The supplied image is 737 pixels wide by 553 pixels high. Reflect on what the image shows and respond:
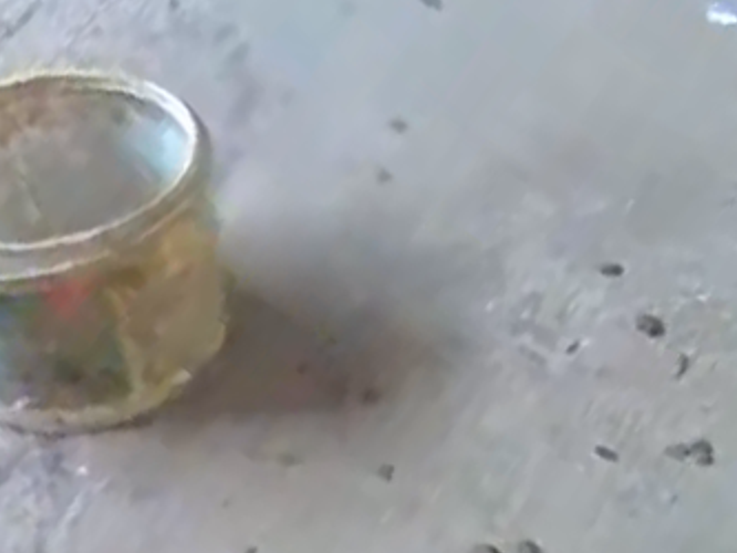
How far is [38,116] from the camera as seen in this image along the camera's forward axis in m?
0.795

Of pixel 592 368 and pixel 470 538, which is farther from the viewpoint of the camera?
pixel 592 368

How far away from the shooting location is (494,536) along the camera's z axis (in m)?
0.690

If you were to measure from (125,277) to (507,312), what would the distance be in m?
0.274

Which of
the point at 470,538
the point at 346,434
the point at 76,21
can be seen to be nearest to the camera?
the point at 470,538

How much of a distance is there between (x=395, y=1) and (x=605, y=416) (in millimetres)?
551

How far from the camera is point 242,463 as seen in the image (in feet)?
2.441

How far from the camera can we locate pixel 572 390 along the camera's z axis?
2.540ft

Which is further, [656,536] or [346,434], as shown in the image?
[346,434]

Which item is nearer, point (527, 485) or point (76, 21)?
point (527, 485)

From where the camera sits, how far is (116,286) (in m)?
0.716

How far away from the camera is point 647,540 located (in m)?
0.692

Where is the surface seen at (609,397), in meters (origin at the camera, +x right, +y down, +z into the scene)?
(0.141, 0.071, 0.759)

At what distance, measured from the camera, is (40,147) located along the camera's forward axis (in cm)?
81.1

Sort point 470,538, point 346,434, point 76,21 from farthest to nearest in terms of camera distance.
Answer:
point 76,21, point 346,434, point 470,538

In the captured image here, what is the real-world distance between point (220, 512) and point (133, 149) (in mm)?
237

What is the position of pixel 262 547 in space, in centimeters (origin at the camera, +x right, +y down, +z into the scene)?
(-5.7, 14.5, 68.8)

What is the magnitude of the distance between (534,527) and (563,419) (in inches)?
3.19

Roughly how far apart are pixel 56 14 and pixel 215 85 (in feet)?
0.518

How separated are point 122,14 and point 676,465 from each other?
26.83 inches

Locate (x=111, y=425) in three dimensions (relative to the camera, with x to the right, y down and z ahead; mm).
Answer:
(-148, 86, 742)

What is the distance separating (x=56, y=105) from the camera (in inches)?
31.18

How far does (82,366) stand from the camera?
734 mm
